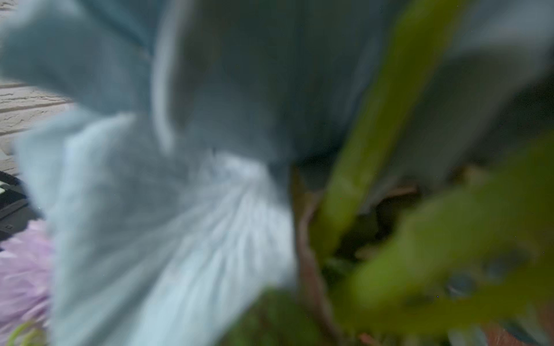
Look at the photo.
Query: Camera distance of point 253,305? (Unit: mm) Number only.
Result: 58
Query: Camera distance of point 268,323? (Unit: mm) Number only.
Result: 57
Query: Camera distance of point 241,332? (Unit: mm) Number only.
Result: 56
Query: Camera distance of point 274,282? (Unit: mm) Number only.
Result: 63
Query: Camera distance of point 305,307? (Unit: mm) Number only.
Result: 60
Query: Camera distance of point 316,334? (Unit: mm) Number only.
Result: 57
